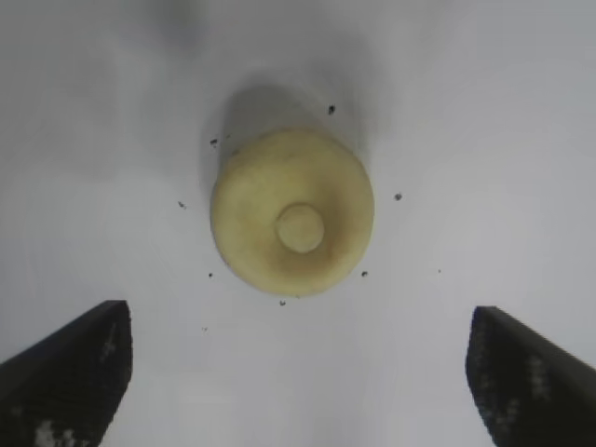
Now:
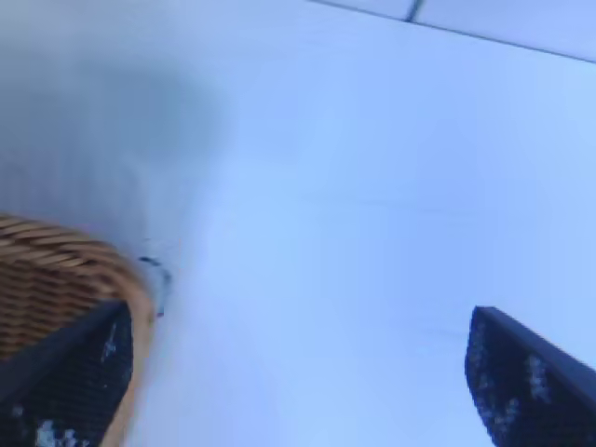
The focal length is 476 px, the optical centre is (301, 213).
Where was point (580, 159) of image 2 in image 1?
out of view
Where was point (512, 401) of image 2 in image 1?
on the gripper
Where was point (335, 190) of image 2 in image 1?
out of view
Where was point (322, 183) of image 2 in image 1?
out of view
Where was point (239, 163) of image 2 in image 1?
out of view
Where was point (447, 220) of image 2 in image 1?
out of view
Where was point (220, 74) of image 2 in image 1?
out of view
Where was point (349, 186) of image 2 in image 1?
out of view
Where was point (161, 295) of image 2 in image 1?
out of view
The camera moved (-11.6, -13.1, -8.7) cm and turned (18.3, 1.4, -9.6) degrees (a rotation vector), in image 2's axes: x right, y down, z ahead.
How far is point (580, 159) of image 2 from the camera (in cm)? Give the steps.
Match in image 1: out of view, so can't triangulate
Estimated depth ≈ 27.0 cm
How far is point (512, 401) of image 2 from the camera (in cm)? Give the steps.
Match in image 1: it moves with the camera, so can't triangulate
Estimated depth ≈ 10.1 cm
